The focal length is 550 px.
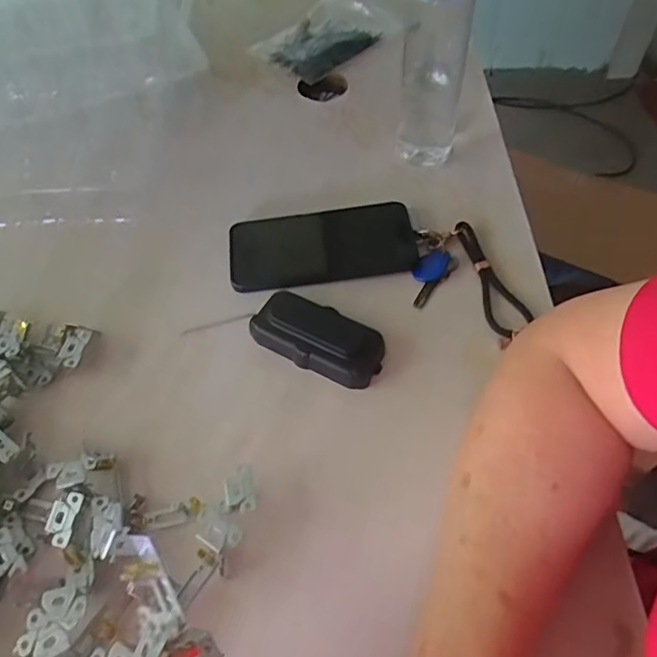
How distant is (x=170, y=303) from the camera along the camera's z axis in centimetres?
47.0

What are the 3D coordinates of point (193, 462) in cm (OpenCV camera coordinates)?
(-9.8, 9.8, 40.1)

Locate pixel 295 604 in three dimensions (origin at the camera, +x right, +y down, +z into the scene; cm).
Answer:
(-2.1, 17.4, 34.5)

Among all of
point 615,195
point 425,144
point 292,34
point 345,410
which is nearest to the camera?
point 345,410

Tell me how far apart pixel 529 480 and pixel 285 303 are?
0.23 meters

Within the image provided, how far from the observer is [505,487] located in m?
0.31

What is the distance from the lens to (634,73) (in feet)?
6.54

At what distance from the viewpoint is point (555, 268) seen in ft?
2.91

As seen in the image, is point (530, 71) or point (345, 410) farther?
point (530, 71)

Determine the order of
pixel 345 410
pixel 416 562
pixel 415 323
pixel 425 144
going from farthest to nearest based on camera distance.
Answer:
pixel 425 144
pixel 415 323
pixel 345 410
pixel 416 562

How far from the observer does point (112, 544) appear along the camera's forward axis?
315mm

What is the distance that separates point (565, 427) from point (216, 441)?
0.795 ft

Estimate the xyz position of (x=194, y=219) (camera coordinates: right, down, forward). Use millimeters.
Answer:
(-121, -98, 494)

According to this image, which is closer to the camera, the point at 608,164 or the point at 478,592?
the point at 478,592

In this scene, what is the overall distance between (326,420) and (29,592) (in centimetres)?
21.9

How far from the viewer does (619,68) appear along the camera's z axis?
1.94 m

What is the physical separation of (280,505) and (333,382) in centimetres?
10.1

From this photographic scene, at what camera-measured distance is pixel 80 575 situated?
34.9 centimetres

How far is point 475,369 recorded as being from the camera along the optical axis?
42.3 cm

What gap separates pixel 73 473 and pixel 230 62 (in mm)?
533

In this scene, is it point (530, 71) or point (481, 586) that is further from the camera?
point (530, 71)

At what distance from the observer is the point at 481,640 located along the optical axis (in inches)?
11.11

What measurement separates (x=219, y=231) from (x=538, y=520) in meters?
0.36
